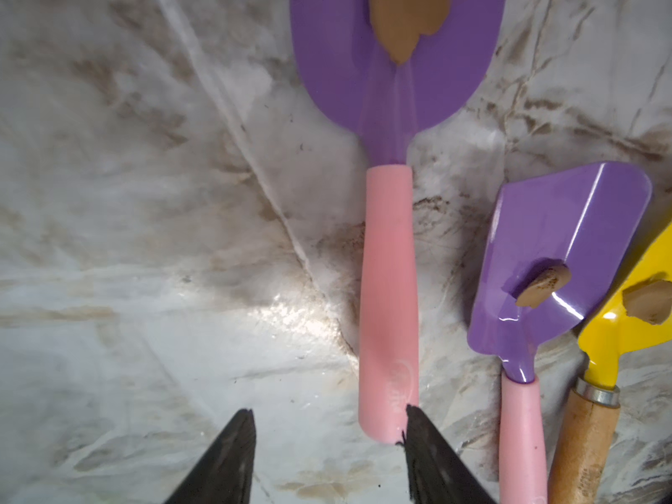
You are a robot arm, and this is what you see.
Assess if point (282, 124) is at a larger distance from the camera than point (497, 317). Answer yes or no. -> No.
Say the depth of point (16, 376). -> Roughly 4.8 in from the viewpoint.
Does point (148, 17) lie farther from the camera than point (280, 340)? Answer yes or no. -> No.
What distance separates point (162, 135) from the camera? -> Approximately 4.1 in.
Compute the depth of point (77, 239) in camera coordinates. -> It's about 4.3 in away.
Measure point (162, 135) to point (497, 317), straight line. -> About 6.4 in.
Measure the straight-line distance from point (282, 124) to point (77, 239). -> The distance is about 3.6 in.
